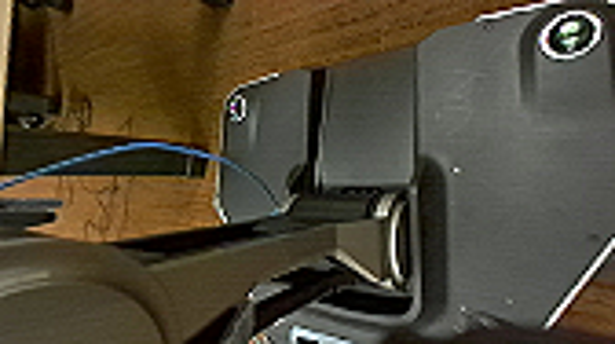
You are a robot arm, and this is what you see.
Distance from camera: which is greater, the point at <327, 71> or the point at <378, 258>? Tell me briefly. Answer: The point at <327, 71> is further away.
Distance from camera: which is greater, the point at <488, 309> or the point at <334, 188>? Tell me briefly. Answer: The point at <334, 188> is further away.
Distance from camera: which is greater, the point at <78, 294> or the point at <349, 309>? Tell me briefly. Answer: The point at <349, 309> is further away.
